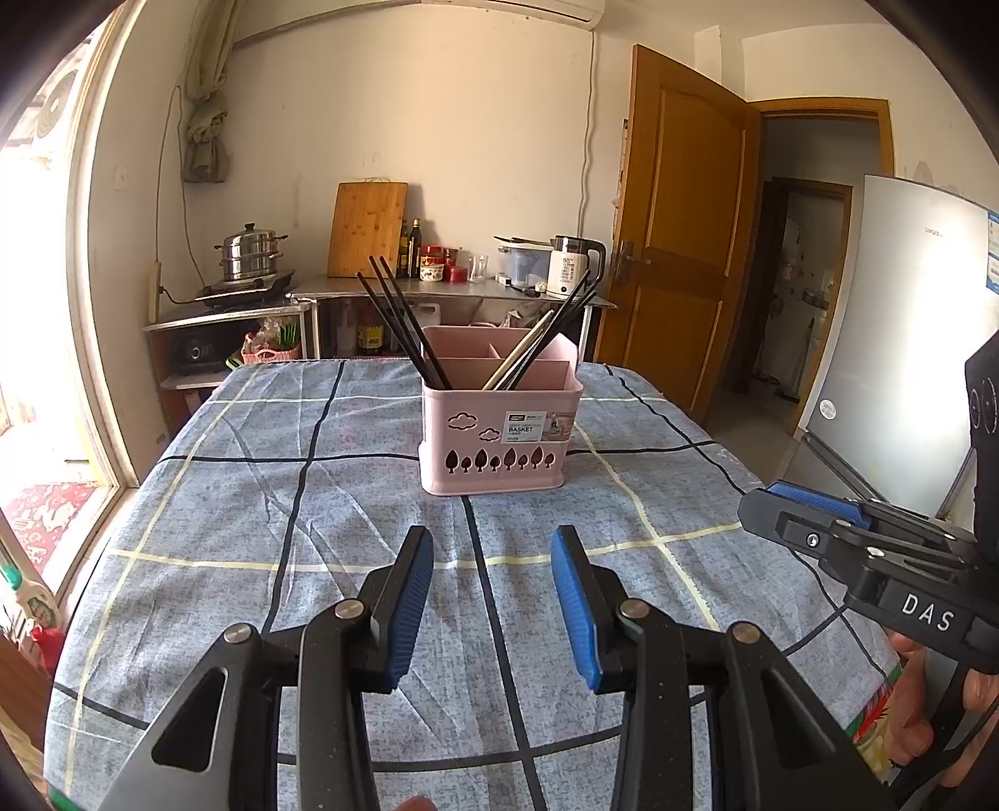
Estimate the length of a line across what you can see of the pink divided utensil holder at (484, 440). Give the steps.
Physical size ~ 14.2 cm
Edge pixels: (422, 409), (574, 416)
Size in pixels = sqrt((574 - 422)**2 + (416 - 409)**2) = 152 px
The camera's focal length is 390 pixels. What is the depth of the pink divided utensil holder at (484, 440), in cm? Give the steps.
Depth = focal length * physical size / size in pixels = 390 * 14.2 / 152 = 36.4 cm
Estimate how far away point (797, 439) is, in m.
2.285
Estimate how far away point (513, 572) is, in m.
0.294
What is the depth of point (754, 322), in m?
2.666
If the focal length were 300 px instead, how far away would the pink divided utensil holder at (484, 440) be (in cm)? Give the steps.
Depth = focal length * physical size / size in pixels = 300 * 14.2 / 152 = 28.0 cm
